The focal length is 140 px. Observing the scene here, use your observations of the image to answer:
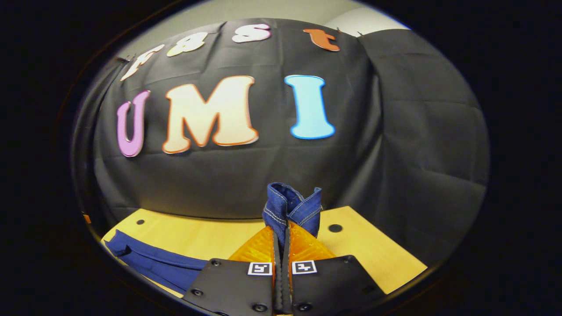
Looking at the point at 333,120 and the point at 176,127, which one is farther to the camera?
the point at 333,120

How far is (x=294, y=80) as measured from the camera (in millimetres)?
514

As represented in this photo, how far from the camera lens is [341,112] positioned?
587 millimetres

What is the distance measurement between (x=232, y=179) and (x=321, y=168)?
394mm

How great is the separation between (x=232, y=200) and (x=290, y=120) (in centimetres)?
46.6

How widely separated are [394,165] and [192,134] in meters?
0.885

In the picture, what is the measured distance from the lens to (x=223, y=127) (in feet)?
1.643

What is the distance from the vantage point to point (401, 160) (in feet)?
1.438

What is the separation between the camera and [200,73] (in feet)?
1.402

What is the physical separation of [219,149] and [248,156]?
12.1 centimetres

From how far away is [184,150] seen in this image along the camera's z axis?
48.2 centimetres

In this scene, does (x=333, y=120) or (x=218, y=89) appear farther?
(x=333, y=120)

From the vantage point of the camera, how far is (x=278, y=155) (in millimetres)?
570

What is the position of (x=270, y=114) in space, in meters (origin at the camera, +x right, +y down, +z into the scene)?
(-0.044, -0.214, 0.530)

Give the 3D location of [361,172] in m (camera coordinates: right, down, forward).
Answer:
(0.424, 0.065, 0.657)

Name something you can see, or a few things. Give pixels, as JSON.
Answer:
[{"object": "jeans", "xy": [290, 206]}]

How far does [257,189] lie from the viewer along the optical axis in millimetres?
586
